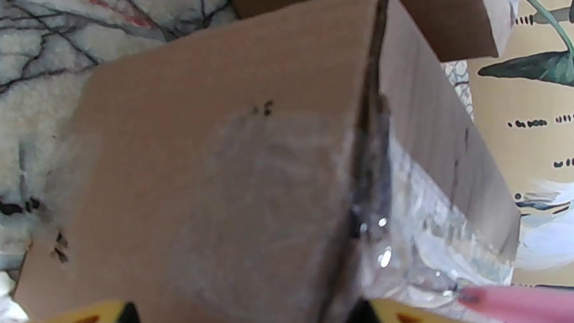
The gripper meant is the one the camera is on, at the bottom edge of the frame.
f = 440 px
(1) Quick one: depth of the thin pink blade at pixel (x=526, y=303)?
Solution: 7.8 cm
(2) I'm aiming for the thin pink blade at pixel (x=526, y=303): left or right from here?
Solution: right
